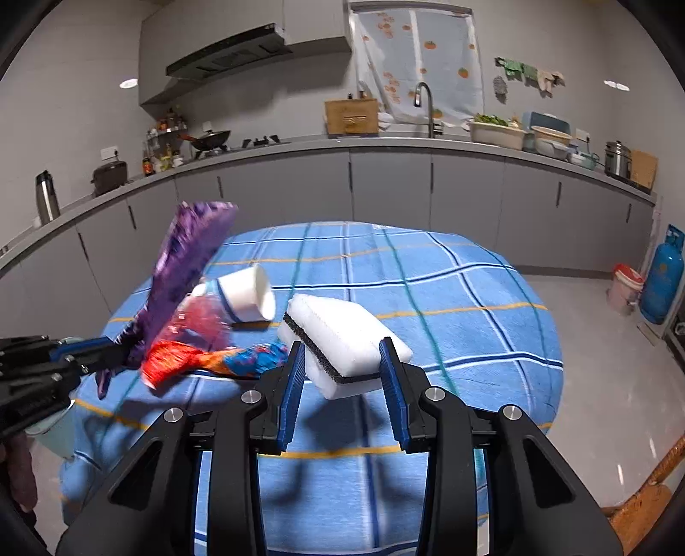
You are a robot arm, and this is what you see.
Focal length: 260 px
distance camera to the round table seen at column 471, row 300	0.297 m
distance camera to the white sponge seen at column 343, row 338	0.115 m
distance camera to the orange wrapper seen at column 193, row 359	0.230 m
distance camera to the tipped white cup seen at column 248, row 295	0.266 m
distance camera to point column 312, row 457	0.154 m
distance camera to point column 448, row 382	0.200 m
